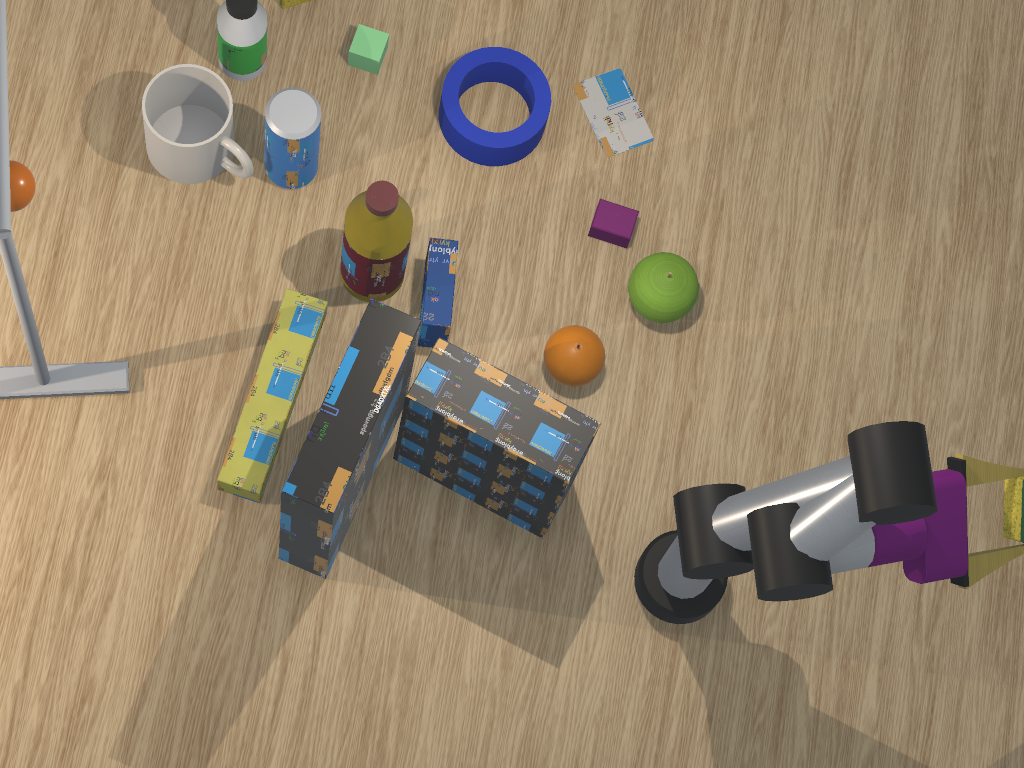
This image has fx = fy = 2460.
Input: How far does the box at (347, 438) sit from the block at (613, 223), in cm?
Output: Close to 45 cm.
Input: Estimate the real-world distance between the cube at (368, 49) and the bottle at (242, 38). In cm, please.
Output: Best guess: 14 cm.
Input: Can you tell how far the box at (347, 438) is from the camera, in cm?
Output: About 211 cm from the camera.
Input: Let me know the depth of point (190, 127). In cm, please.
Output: 244 cm from the camera.
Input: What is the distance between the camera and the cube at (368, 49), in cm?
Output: It's about 245 cm away.
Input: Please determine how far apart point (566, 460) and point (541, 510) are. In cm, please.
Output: approx 12 cm
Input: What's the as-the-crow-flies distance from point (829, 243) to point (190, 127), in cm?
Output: About 65 cm.
